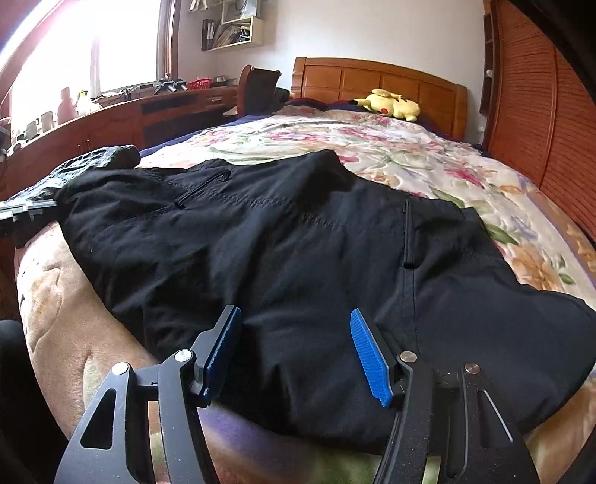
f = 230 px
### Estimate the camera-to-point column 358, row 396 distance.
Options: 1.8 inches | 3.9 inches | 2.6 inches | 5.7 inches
3.9 inches

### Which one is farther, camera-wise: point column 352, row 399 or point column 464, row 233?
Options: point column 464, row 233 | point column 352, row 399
point column 464, row 233

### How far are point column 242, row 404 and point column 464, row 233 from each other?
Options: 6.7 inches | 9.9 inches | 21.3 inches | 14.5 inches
9.9 inches

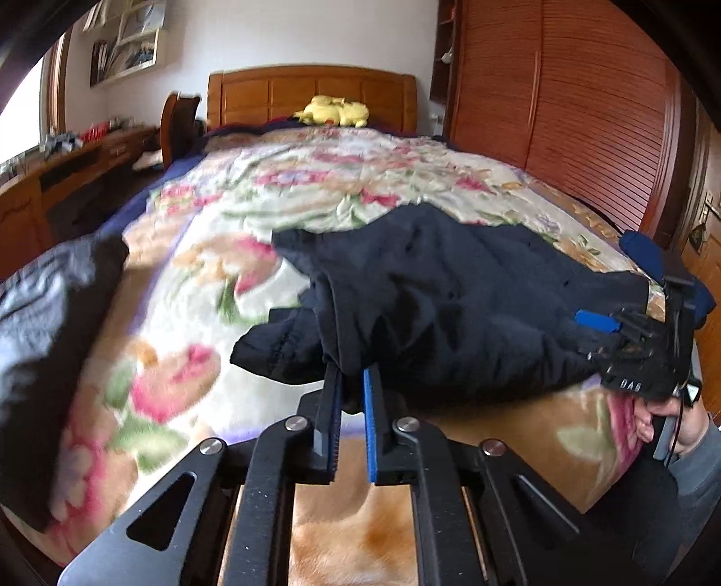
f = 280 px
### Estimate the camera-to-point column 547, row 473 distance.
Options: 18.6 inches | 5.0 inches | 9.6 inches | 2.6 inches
5.0 inches

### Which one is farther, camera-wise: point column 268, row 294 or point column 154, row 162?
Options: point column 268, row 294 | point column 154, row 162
point column 154, row 162

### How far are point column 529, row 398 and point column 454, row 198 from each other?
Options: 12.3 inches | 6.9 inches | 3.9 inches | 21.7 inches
21.7 inches

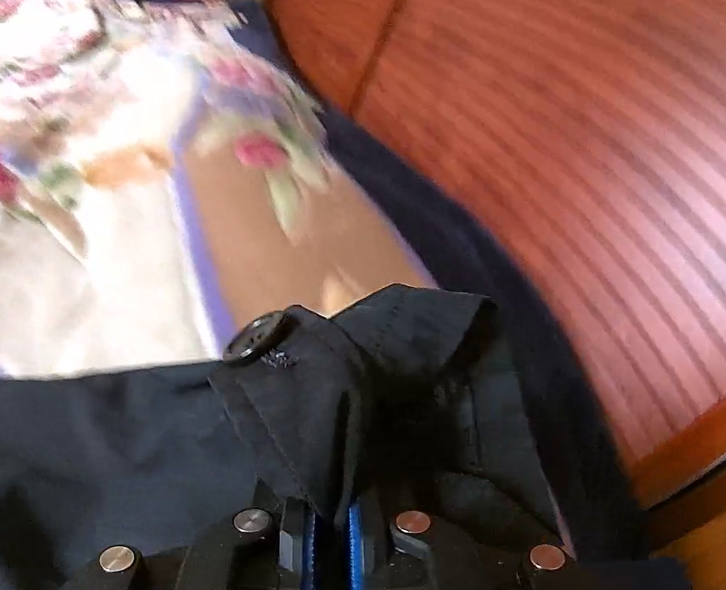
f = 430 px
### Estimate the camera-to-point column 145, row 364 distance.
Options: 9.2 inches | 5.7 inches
9.2 inches

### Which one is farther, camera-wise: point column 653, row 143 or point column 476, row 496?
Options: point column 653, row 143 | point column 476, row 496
point column 653, row 143

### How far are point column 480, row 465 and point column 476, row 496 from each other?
0.4 inches

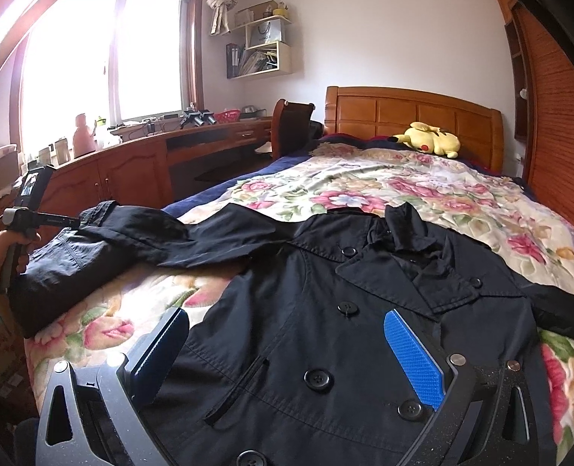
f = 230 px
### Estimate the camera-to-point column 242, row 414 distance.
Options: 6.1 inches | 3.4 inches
6.1 inches

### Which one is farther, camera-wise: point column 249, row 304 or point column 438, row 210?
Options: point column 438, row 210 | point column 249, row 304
point column 438, row 210

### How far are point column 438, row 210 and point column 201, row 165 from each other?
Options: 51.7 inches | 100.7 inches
51.7 inches

